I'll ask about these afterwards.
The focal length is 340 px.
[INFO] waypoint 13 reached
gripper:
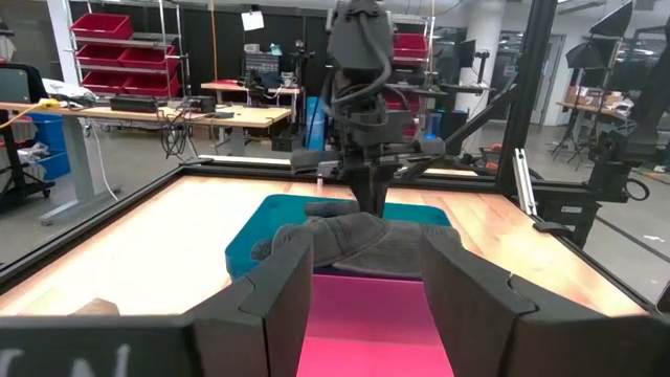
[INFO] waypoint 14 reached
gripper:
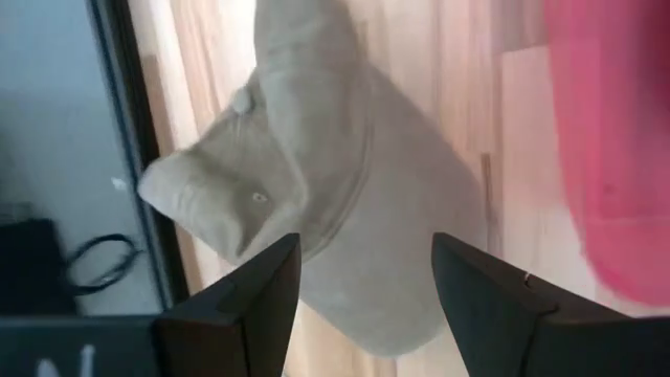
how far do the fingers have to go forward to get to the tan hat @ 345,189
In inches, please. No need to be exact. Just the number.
3

